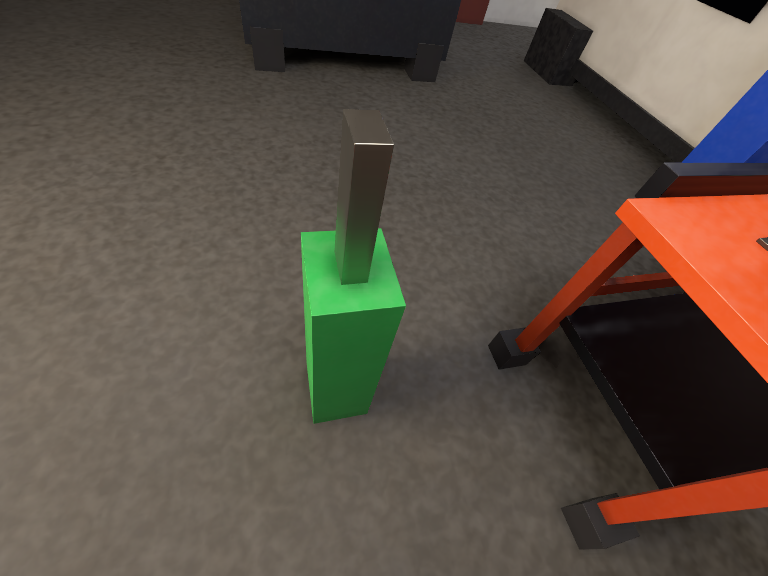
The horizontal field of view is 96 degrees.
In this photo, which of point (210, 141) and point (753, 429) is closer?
point (753, 429)

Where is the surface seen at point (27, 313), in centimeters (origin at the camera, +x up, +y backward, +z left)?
(-9.8, -134.2, 137.2)

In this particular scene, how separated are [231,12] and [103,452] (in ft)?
13.713

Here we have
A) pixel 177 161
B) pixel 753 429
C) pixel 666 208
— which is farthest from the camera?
pixel 177 161

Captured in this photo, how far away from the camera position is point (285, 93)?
2702 millimetres

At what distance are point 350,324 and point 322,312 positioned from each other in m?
0.079

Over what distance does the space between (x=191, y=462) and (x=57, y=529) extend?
0.350 meters

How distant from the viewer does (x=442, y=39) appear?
3003 millimetres

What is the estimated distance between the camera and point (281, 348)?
4.645 feet

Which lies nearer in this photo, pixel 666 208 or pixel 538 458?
pixel 666 208

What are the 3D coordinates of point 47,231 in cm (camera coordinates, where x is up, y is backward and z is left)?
(25.7, -158.5, 153.0)

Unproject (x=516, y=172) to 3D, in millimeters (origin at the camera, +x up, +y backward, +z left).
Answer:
(835, -2521, -958)

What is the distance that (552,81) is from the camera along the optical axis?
3675mm

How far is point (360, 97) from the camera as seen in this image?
2.855 metres

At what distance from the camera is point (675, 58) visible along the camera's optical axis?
2.704 m

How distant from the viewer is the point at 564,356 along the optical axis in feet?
5.272

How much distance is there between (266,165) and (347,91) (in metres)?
1.234

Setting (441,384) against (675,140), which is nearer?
(441,384)

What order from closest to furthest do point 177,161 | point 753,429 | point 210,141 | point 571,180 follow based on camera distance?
point 753,429
point 177,161
point 210,141
point 571,180

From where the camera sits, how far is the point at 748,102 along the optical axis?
1.780 meters

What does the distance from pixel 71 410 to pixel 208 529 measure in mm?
622

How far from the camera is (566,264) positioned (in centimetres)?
199.7

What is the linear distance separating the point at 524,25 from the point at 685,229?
5.581m
